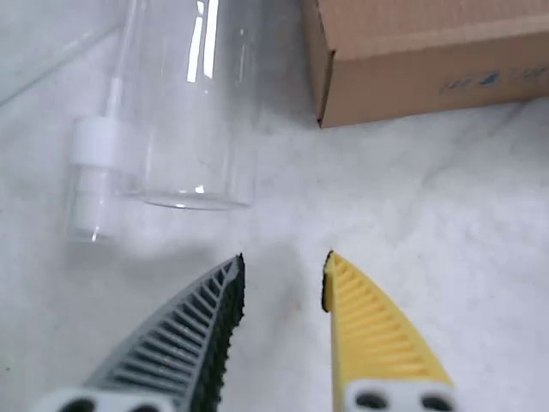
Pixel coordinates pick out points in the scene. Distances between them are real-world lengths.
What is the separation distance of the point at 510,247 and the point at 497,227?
10 millimetres

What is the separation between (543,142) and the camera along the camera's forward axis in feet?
0.579

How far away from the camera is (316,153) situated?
18.6 centimetres

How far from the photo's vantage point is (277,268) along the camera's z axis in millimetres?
180

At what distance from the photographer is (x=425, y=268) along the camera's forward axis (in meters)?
0.175

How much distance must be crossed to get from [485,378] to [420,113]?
0.120 m

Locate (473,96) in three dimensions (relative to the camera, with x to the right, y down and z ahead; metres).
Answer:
(0.085, -0.048, 0.166)

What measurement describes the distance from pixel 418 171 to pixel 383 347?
0.341 ft

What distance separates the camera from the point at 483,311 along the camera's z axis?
0.170 metres

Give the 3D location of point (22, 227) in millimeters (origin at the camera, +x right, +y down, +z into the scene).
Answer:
(-125, 10, 193)

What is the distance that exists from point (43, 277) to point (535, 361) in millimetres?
227

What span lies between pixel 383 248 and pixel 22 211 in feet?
0.578

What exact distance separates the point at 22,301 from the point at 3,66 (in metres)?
0.119

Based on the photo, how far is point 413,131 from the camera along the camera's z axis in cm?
18.4

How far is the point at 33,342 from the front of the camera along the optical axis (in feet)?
0.604

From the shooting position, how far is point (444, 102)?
0.558 feet

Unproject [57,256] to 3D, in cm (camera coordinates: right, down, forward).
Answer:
(-10.5, 2.3, 18.9)

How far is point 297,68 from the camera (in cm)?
19.3
